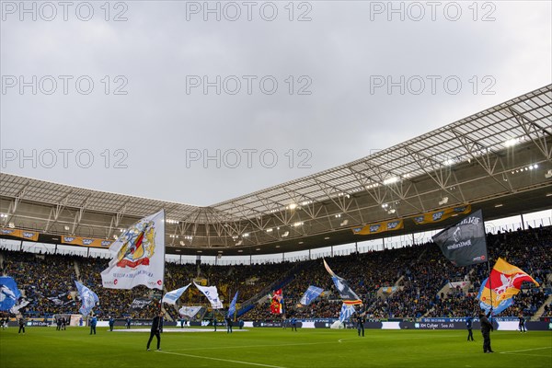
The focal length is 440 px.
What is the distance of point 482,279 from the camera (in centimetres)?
5325

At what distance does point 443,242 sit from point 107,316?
190 feet

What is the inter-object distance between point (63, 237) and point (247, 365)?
5974 cm

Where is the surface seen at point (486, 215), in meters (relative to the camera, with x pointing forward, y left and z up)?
(58.59, -27.97, -4.22)

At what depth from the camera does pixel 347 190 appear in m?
59.2

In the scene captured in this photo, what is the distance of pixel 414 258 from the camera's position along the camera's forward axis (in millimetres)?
66750

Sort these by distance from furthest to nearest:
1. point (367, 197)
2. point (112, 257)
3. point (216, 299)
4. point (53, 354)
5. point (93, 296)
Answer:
point (367, 197) → point (216, 299) → point (93, 296) → point (112, 257) → point (53, 354)

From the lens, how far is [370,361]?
1595cm

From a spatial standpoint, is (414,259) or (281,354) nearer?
(281,354)

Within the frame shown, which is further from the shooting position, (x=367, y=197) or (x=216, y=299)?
(x=367, y=197)

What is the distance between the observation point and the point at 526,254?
173 ft

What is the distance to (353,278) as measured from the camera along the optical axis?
70.8 metres

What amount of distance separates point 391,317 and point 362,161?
20509 mm

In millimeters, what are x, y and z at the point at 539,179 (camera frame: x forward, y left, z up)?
(43406, -25982, 408)

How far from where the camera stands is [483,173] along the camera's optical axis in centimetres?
4788

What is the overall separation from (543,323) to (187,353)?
34032 mm

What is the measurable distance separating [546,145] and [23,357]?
147ft

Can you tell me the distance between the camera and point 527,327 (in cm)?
3966

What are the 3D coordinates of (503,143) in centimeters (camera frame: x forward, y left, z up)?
(4266, -2206, 397)

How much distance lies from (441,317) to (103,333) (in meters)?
34.5

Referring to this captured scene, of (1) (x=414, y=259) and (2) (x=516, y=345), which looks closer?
(2) (x=516, y=345)

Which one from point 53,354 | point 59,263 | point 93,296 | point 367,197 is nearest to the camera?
point 53,354

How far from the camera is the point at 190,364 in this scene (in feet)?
47.6
